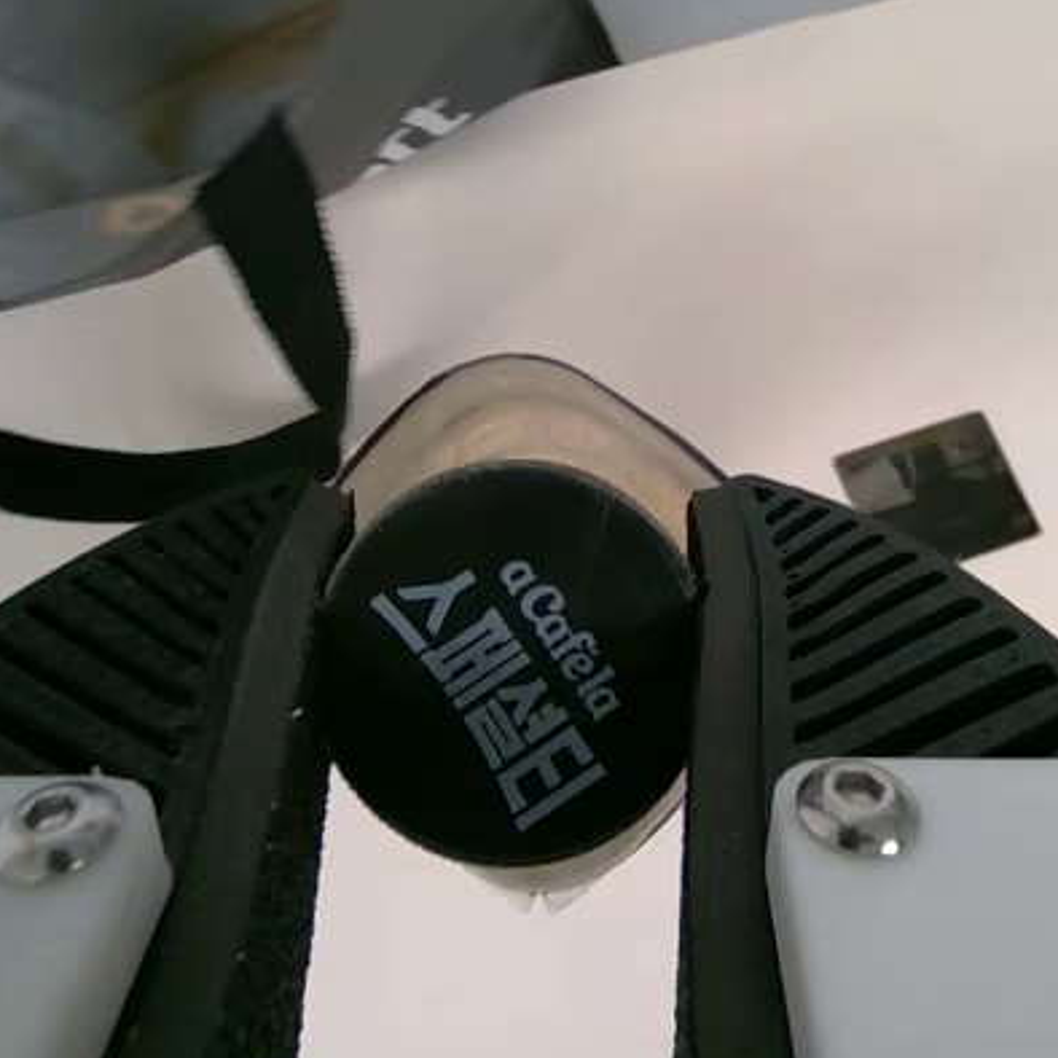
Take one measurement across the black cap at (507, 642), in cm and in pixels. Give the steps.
Real size: about 3.9 cm
Endpoints: (507, 463), (507, 866)
Size in pixels = 866 - 463 = 403 px
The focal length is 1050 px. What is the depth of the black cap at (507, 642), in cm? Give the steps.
Depth = focal length * real size / size in pixels = 1050 * 3.9 / 403 = 10.2 cm
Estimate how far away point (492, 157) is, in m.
0.446
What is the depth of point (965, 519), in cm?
37.8
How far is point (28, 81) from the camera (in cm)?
45.0
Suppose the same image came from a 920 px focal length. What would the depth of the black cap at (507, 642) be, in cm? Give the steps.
Depth = focal length * real size / size in pixels = 920 * 3.9 / 403 = 8.9 cm
